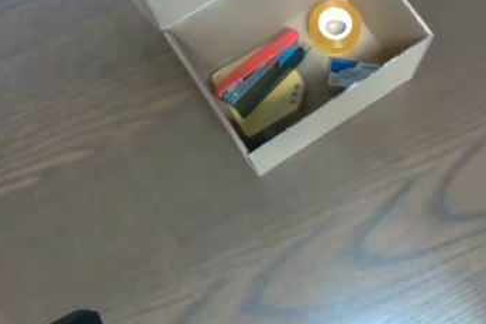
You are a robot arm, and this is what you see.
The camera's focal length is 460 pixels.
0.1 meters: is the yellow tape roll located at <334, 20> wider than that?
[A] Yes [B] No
B
